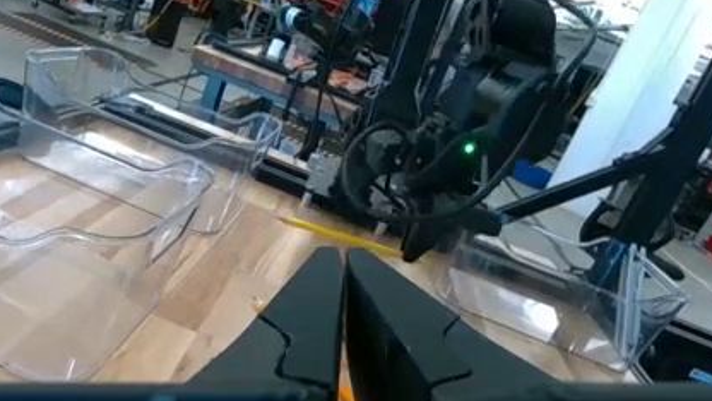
How far off is the point at (577, 187) from whoever took this picture? Give it in mm. Leave out the unit.
746
Between the point at (151, 377) and the point at (711, 261), which is nearer the lens?
point at (151, 377)
How far back from the lens is the point at (522, 31)? Give it in mm. Leave out the unit.
508
Work out how far the point at (262, 177) is from the camera's viewpoint. Give it in mm. Leave out the unit.
771
What's the distance to the point at (444, 386) from the camera position? Give it in mm. Leave out the unit.
61
